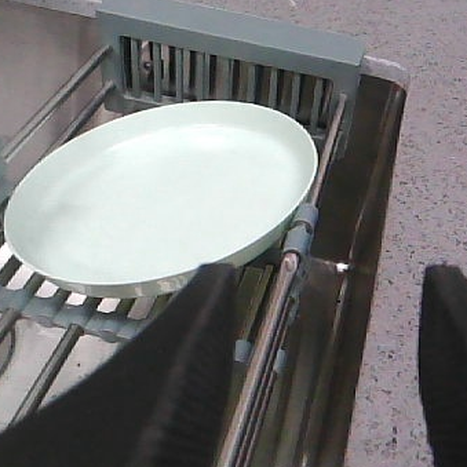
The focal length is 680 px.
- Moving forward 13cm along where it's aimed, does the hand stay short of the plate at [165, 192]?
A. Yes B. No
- A
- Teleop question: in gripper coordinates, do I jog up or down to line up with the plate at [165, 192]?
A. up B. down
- B
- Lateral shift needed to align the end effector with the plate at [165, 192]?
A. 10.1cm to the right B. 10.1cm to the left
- B
